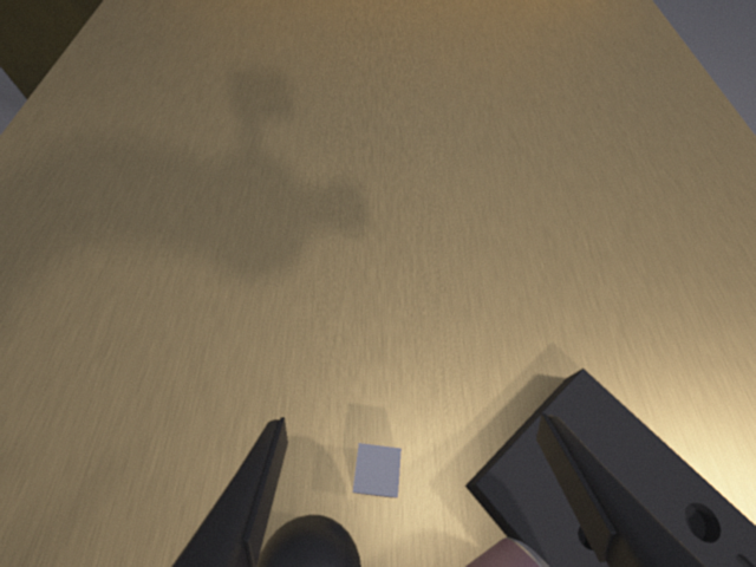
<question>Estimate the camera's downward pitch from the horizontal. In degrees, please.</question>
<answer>59°</answer>
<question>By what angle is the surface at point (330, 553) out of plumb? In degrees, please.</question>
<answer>52°</answer>
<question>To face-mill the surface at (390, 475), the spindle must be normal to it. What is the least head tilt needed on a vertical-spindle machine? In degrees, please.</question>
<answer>0°</answer>
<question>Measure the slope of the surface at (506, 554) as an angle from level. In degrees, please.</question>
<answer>71°</answer>
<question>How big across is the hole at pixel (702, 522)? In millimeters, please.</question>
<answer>21 mm</answer>
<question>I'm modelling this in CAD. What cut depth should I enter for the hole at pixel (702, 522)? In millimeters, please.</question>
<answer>11 mm</answer>
